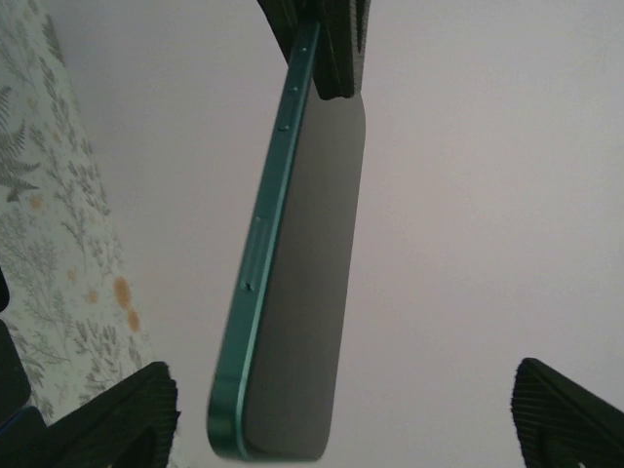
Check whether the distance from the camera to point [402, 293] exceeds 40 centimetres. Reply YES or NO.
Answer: YES
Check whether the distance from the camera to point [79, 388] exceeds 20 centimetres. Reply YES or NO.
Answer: YES
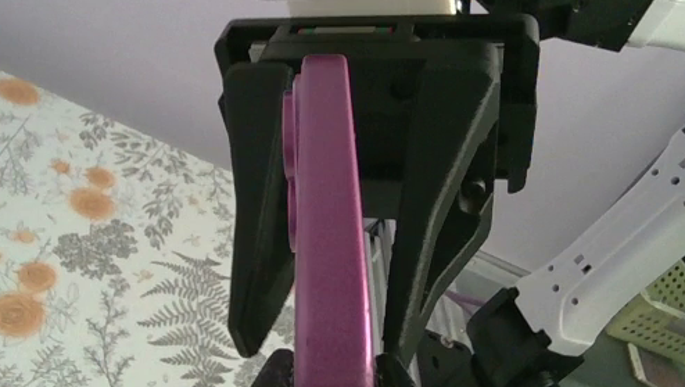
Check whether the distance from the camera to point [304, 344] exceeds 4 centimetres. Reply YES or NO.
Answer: YES
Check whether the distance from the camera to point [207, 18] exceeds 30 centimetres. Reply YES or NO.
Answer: YES
